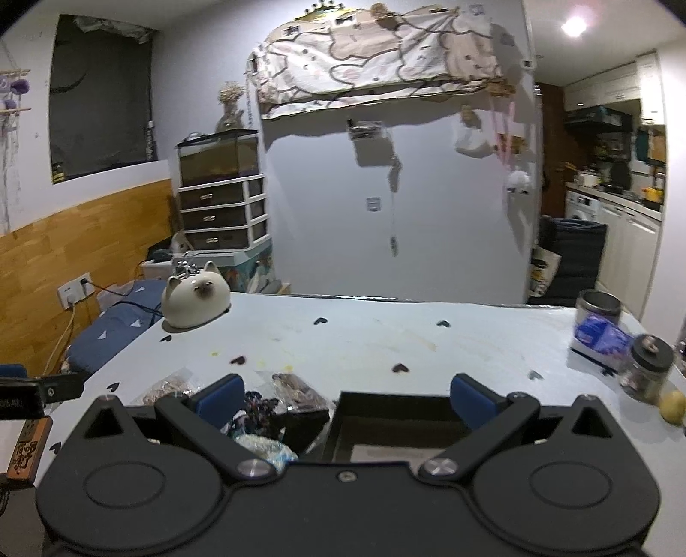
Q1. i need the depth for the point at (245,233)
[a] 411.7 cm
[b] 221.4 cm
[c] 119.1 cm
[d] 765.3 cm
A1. [c] 119.1 cm

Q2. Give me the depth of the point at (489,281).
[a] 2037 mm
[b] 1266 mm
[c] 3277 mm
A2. [b] 1266 mm

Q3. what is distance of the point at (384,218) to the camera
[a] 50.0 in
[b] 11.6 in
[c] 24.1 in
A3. [a] 50.0 in

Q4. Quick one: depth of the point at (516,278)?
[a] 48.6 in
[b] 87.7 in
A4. [a] 48.6 in

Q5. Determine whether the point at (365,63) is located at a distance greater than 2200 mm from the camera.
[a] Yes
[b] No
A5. [b] No

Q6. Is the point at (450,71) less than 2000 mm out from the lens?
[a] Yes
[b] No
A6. [a] Yes

